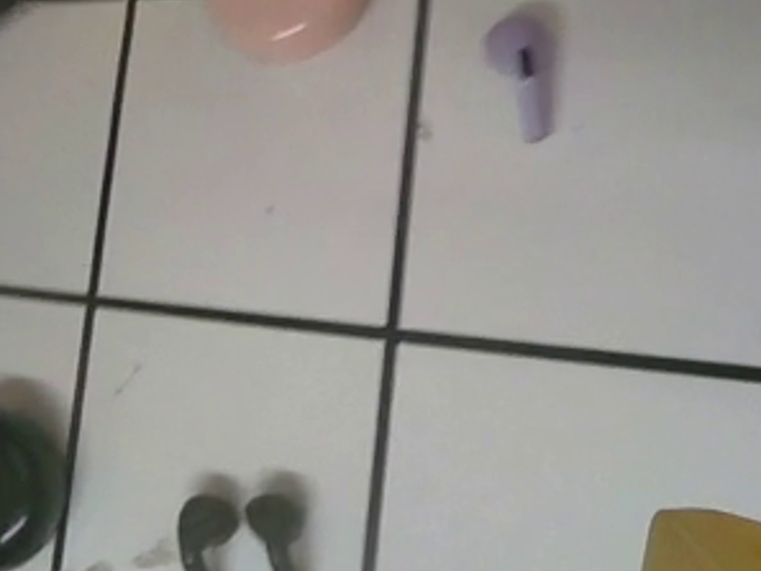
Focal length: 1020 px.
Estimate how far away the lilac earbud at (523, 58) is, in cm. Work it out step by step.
True span: about 2.9 cm
Endpoints: (505, 18), (552, 120)
Span in pixels = sqrt((552 - 505)^2 + (120 - 18)^2) = 112 px
Distance from the camera = focal length * true span / span in pixels = 1020 * 2.9 / 112 = 26.4 cm
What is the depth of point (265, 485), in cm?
28.0
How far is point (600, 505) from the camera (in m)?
0.242
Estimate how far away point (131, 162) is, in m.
0.319
